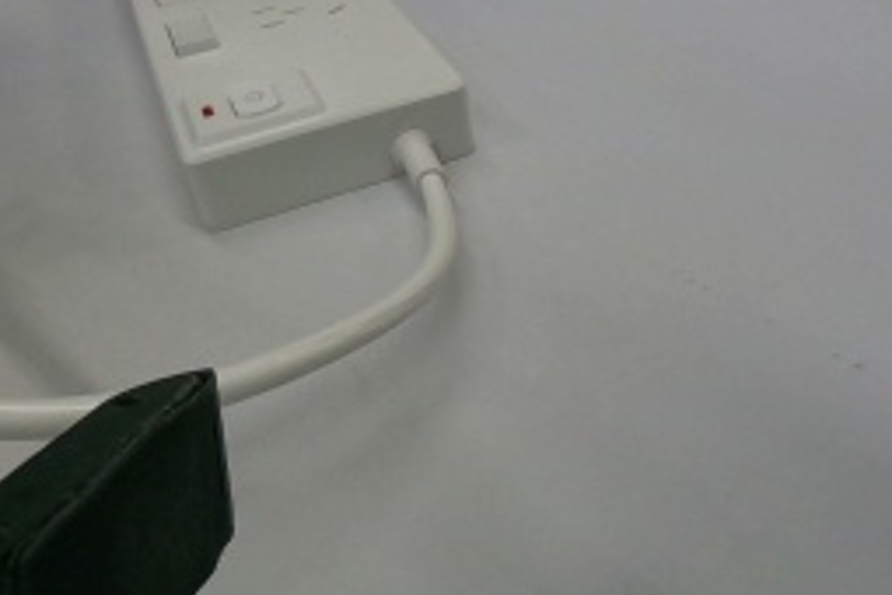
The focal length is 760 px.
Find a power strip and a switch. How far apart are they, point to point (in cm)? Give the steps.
Power strip: at (295, 68), depth ≈ 23.8 cm
Switch: at (194, 40), depth ≈ 25.3 cm
Difference across the image ≈ 4.1 cm
Depth difference = 25.3 - 23.8 = 1.5 cm
Total distance = √(difference across the image² + depth difference²) = √(4.1² + 1.5²) = 4.4 cm
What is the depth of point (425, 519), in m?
0.157
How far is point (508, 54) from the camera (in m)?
0.289
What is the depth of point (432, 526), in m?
0.156
